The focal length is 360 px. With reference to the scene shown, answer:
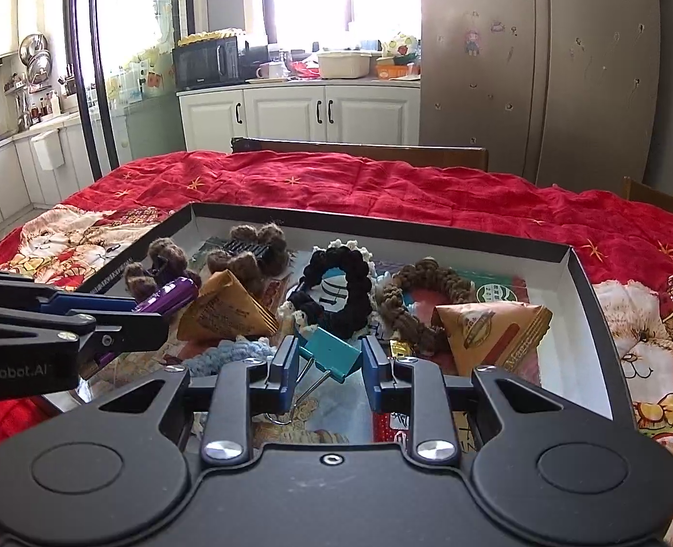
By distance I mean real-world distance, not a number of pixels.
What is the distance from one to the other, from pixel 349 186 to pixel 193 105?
5.884 feet

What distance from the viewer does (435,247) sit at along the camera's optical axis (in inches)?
10.05

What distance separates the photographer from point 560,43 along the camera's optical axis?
841 mm

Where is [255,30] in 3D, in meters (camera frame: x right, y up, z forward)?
(-0.487, 1.462, 1.786)

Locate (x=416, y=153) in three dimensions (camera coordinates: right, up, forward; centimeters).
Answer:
(13.2, 19.5, 55.9)

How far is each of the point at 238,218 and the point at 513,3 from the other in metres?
1.179

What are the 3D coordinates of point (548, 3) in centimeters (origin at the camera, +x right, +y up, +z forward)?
(70.2, 86.9, 77.3)

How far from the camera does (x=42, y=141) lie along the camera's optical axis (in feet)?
6.252

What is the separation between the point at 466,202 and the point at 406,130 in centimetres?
129.6

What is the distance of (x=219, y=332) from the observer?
7.69 inches

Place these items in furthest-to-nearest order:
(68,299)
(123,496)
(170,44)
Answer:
1. (170,44)
2. (68,299)
3. (123,496)

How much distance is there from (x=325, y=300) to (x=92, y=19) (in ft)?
6.248

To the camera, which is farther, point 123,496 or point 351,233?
point 351,233

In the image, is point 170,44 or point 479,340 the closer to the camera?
point 479,340

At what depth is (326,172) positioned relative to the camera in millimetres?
437

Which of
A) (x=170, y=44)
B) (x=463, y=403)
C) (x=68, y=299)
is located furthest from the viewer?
(x=170, y=44)

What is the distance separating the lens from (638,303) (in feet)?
0.692

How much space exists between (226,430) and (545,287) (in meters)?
0.241

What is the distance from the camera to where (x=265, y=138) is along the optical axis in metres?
1.759

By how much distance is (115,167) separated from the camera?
1.563m

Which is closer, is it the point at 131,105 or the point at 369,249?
the point at 369,249

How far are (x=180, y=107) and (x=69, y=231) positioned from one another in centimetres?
178.2

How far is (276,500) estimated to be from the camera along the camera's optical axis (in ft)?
0.150
